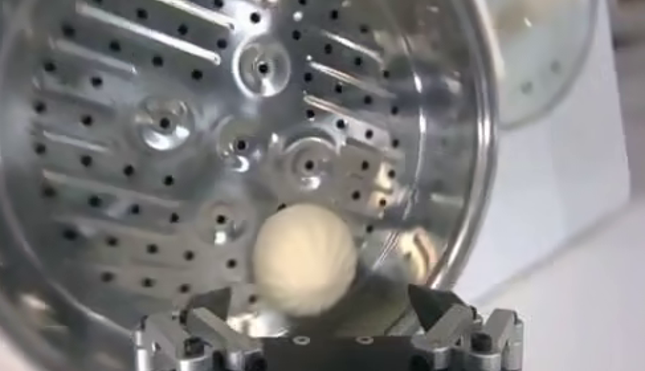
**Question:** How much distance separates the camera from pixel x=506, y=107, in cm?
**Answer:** Pixel x=506, y=107 sits about 55.7cm away.

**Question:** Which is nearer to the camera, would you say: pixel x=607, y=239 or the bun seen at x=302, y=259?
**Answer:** The bun seen at x=302, y=259 is closer to the camera.

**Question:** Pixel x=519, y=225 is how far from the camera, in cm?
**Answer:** The depth is 61.0cm.

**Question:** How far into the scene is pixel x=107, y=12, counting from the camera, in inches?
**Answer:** Approximately 9.6in.

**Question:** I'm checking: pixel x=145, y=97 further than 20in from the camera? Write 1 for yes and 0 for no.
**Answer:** 0

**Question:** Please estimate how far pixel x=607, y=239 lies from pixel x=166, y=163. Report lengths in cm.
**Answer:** Straight line: 64.9cm.

